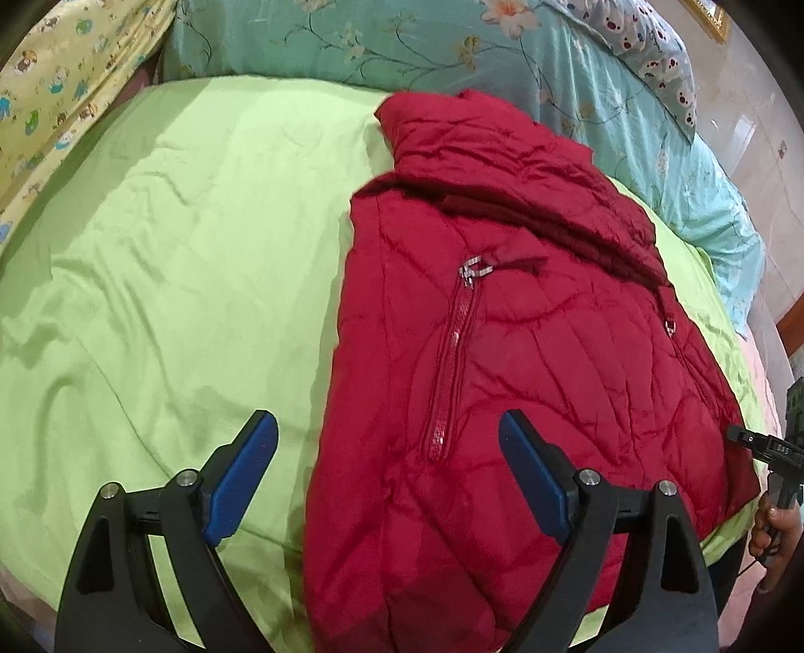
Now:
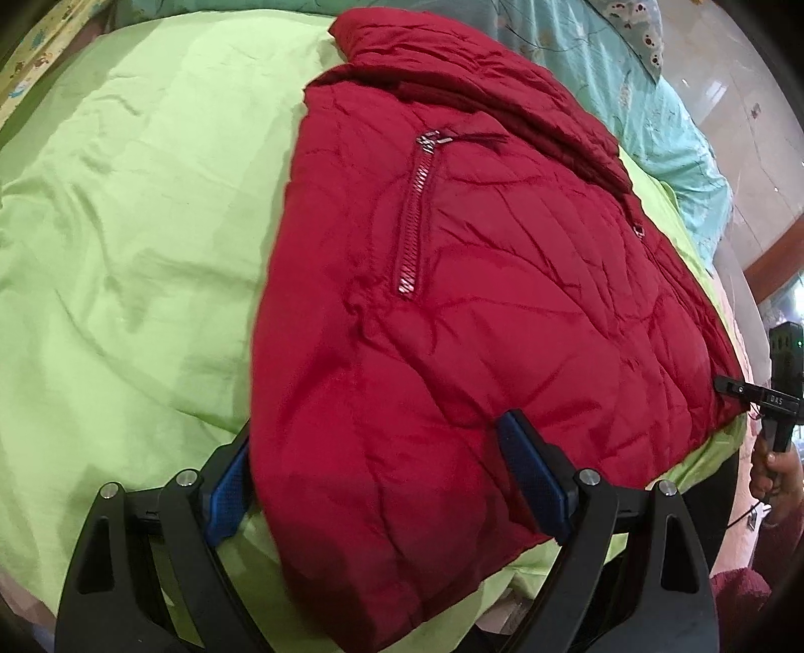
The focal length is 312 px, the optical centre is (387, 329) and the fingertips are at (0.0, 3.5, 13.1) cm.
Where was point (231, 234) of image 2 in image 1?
[283, 378]
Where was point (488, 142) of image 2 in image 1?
[527, 266]
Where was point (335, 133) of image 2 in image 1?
[380, 285]
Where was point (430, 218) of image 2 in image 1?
[464, 372]
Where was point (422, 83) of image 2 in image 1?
[466, 196]
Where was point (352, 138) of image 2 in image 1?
[395, 290]
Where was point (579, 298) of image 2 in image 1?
[594, 435]
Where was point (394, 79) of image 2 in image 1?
[438, 190]
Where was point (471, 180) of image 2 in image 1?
[506, 318]
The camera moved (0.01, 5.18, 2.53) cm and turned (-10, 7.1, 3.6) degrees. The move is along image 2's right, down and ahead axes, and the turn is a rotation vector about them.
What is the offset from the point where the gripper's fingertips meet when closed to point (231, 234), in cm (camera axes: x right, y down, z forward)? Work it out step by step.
Same point in image 1: (283, 378)
Lens distortion: too large to triangulate
Estimated depth ≈ 14.3 cm
Right of the camera ≈ -8.2 cm
Down from the camera ≈ -4.9 cm
Offset = (right, down, depth) - fingertips = (-8.2, -4.9, 14.3) - (0.0, 3.5, 13.1) = (-8.2, -8.4, 1.2) cm
If I closed now, would that point be between the fingertips? no
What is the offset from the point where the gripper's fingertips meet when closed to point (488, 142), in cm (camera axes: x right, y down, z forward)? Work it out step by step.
Same point in image 1: (527, 266)
Lens distortion: too large to triangulate
Estimated depth ≈ 20.9 cm
Right of the camera ≈ 8.2 cm
Down from the camera ≈ -15.1 cm
Offset = (right, down, depth) - fingertips = (8.2, -15.1, 20.9) - (0.0, 3.5, 13.1) = (8.2, -18.6, 7.8) cm
If I closed now, would that point be between the fingertips? no
